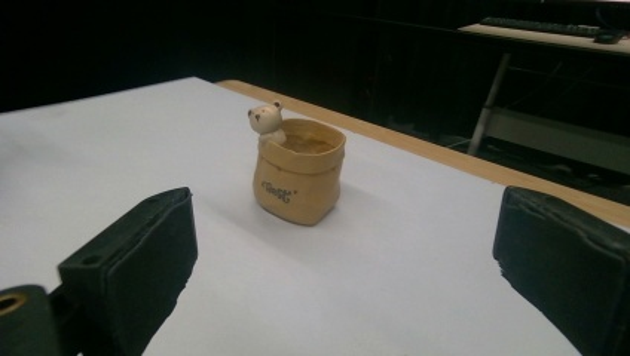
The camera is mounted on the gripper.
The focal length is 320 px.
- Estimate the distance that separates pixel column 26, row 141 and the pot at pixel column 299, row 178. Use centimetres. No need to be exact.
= 37
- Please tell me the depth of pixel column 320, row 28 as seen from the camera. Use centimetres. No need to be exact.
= 158
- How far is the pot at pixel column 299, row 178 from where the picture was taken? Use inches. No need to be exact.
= 11
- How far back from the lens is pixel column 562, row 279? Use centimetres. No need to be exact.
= 6
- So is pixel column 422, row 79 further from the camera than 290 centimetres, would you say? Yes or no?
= No
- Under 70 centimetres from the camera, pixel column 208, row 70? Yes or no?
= No
